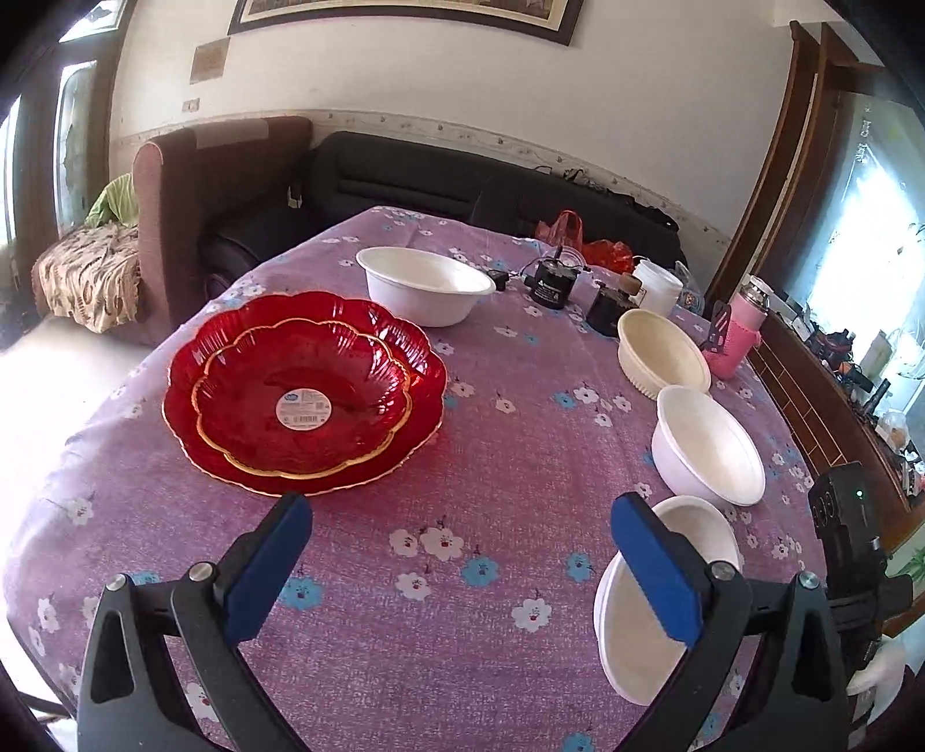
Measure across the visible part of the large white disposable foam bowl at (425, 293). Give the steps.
Actual size ≈ 10.9 cm
Edges: (366, 271), (475, 303)
Size in the image = sqrt((475 - 366)^2 + (303 - 271)^2) = 114 px
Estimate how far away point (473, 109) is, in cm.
130.1
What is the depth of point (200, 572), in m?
0.059
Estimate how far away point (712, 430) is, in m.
0.324
